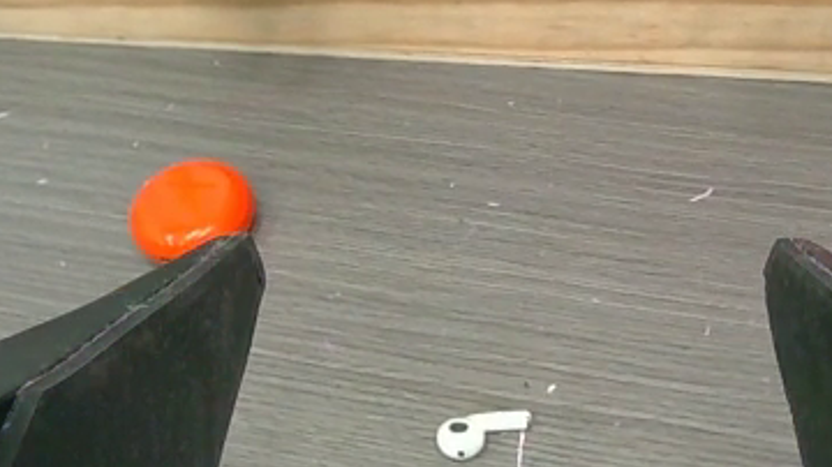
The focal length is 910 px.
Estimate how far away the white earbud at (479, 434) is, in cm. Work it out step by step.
Actual span ≈ 3.1 cm
Endpoints: (437, 443), (527, 425)
Span in the image = √((527 − 437)² + (443 − 425)²) = 92 px
Depth = focal length × actual span ÷ span in the image = 910 × 3.1 ÷ 92 = 30.7 cm
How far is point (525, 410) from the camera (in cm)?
31.6
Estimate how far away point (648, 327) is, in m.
0.34
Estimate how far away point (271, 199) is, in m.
0.39
